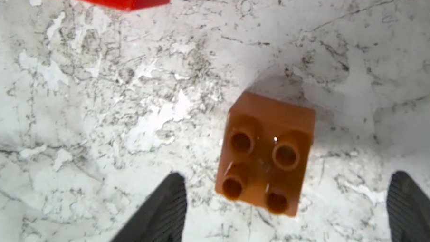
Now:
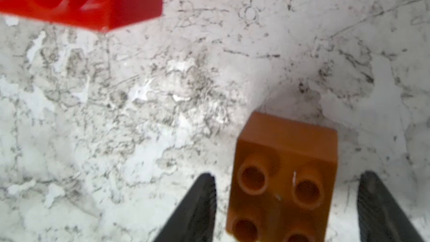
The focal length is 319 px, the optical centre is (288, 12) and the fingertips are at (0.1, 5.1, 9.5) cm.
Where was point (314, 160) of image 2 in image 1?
[293, 131]
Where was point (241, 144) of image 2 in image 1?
[232, 117]
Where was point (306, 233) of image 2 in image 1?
[283, 192]
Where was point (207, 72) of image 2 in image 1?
[206, 55]
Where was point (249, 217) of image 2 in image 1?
[235, 177]
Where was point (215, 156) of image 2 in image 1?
[208, 129]
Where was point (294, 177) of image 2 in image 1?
[275, 143]
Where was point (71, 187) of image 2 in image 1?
[79, 153]
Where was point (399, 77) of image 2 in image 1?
[370, 67]
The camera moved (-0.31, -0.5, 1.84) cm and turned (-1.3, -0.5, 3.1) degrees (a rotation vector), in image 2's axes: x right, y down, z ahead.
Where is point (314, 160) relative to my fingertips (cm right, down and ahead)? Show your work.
In image 1: (293, 131)
Lens distortion: small
Corrected for the turn = (293, 131) rotated by (1.3, 0.5, -3.1) degrees = (302, 122)
Parallax in y = 122 − 160 = -38 px
Pixels from centre = 122 − 12 = 110 px
Depth = (focal length × move down − pixels from centre × move ahead) / parallax = (319 × (-0.5) − 110 × 1.84) / (-38) = (-159.5 − 202.4) / (-38) = -361.9 / (-38) = 9.5 cm
Right of the camera ≈ 0.8 cm
Down from the camera ≈ 4.1 cm
From the fingertips = (right, down, depth) − fingertips = (0.8, 4.1, 9.5) − (0.1, 5.1, 9.5) = (0.7, -1.0, 0.0) cm
Between the fingers? yes
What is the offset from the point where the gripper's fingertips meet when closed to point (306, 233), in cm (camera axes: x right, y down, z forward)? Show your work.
In image 1: (283, 192)
Lens distortion: small
Corrected for the turn = (283, 192) rotated by (1.3, 0.5, -3.1) degrees = (295, 183)
Parallax in y = 183 − 233 = -50 px
Pixels from centre = 183 − 12 = 171 px
Depth = (focal length × move down − pixels from centre × move ahead) / parallax = (319 × (-0.5) − 171 × 1.84) / (-50) = (-159.5 − 314.64) / (-50) = -474.14 / (-50) = 9.5 cm
Right of the camera ≈ 0.6 cm
Down from the camera ≈ 6.1 cm
From the fingertips = (right, down, depth) − fingertips = (0.6, 6.1, 9.5) − (0.1, 5.1, 9.5) = (0.5, 1.0, 0.0) cm
Between the fingers? yes
